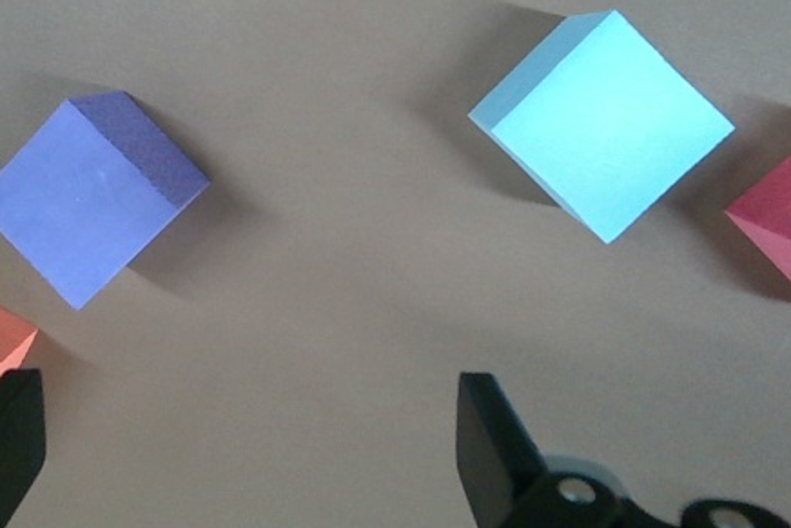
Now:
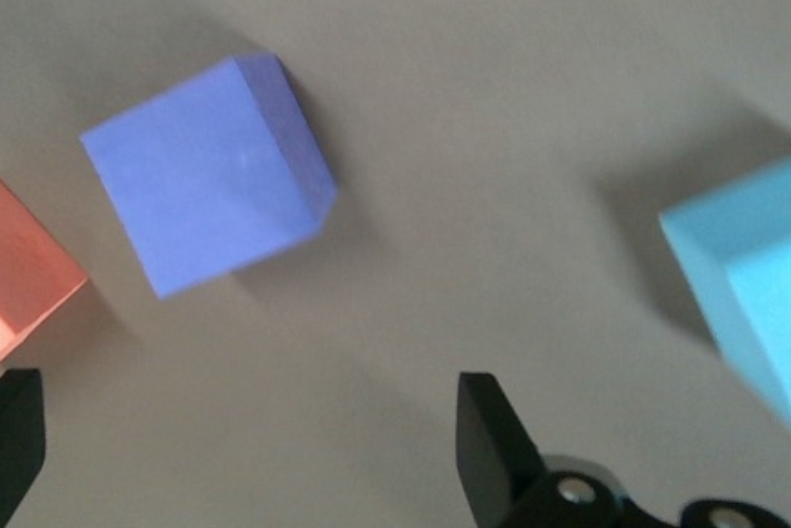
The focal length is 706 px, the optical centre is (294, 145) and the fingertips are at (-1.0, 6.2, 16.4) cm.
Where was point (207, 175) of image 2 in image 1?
[81, 198]
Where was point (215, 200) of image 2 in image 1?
[93, 216]
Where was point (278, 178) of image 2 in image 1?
[132, 180]
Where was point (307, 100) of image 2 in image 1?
[160, 118]
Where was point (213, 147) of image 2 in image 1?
[76, 174]
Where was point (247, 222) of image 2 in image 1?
[123, 224]
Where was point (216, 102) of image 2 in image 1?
[67, 137]
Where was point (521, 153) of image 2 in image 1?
[343, 100]
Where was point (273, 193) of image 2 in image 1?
[132, 193]
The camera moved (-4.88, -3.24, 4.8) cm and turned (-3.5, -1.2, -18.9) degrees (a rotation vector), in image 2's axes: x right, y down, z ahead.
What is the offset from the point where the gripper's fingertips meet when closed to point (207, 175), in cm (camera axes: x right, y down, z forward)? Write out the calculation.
Same point in image 1: (81, 198)
Lens distortion: small
With the camera's turn undone = (81, 198) rotated by (3.5, 1.2, 18.9) degrees = (98, 86)
Parallax in x = 98 − 207 = -109 px
Pixels from centre = 98 − 294 = -196 px
Depth = (focal length × move right − pixels from centre × move ahead) ÷ parallax = (706 × (-4.88) − (-196) × 4.8) ÷ (-109) = (-3445.28 − (-940.8)) ÷ (-109) = -2504.48 ÷ (-109) = 23.0 cm
Right of the camera = (x − centre x) × depth ÷ focal length = (207 − 294) × 23.0 ÷ 706 = -2.8 cm
Down from the camera = (y − centre y) × depth ÷ focal length = (175 − 145) × 23.0 ÷ 706 = 1.0 cm
From the fingertips = (right, down, depth) − fingertips = (-2.8, 1.0, 23.0) − (-1.0, 6.2, 16.4) = (-1.8, -5.2, 6.6) cm
If I closed now, would that point be between the fingertips? no
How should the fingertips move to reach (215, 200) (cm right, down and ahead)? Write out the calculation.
Same point in image 1: (93, 216)
Lens distortion: small
With the camera's turn undone = (93, 216) rotated by (3.5, 1.2, 18.9) degrees = (104, 107)
Parallax in x = 104 − 215 = -111 px
Pixels from centre = 104 − 294 = -190 px
Depth = (focal length × move right − pixels from centre × move ahead) ÷ parallax = (706 × (-4.88) − (-190) × 4.8) ÷ (-111) = (-3445.28 − (-912)) ÷ (-111) = -2533.28 ÷ (-111) = 22.8 cm
Right of the camera = (x − centre x) × depth ÷ focal length = (215 − 294) × 22.8 ÷ 706 = -2.6 cm
Down from the camera = (y − centre y) × depth ÷ focal length = (200 − 145) × 22.8 ÷ 706 = 1.8 cm
From the fingertips = (right, down, depth) − fingertips = (-2.6, 1.8, 22.8) − (-1.0, 6.2, 16.4) = (-1.6, -4.4, 6.4) cm
If I closed now, would that point be between the fingertips? no
